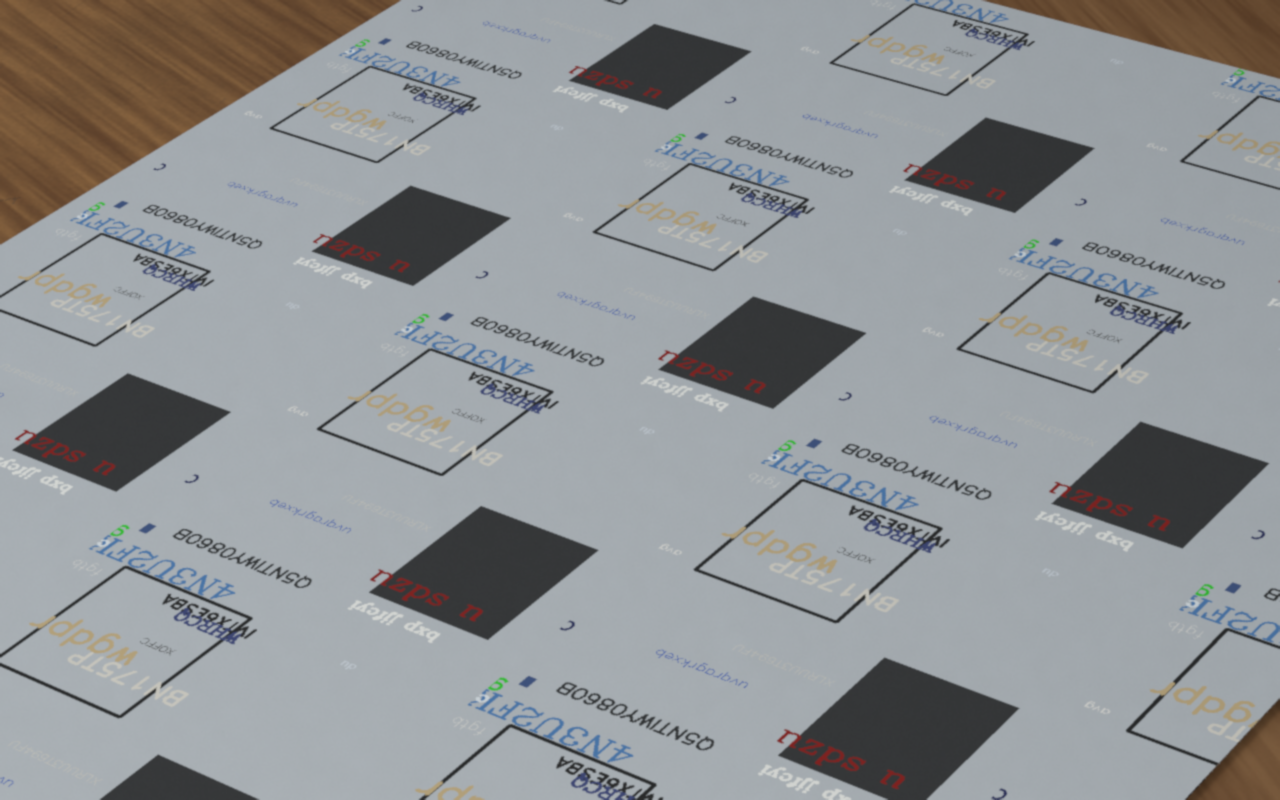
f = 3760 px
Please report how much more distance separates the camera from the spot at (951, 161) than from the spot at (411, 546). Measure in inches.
3.1
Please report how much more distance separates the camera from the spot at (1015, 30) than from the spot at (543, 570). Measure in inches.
4.8
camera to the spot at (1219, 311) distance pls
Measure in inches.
20.5
